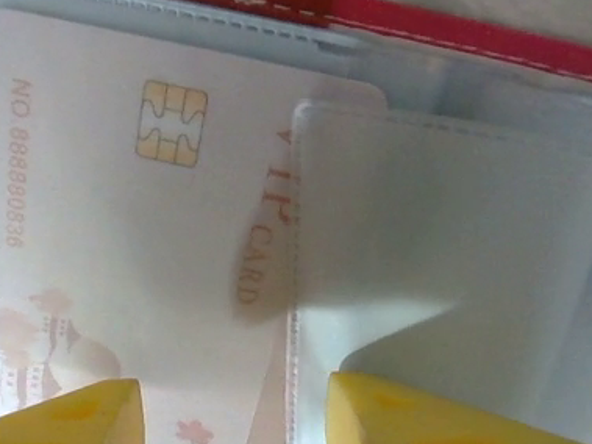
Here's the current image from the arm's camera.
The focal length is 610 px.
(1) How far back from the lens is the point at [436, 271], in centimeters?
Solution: Roughly 8.8 centimeters.
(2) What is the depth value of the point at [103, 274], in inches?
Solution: Roughly 3.6 inches.
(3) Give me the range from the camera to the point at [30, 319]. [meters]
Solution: Roughly 0.097 meters.
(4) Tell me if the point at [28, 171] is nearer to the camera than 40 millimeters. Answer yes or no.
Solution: No.
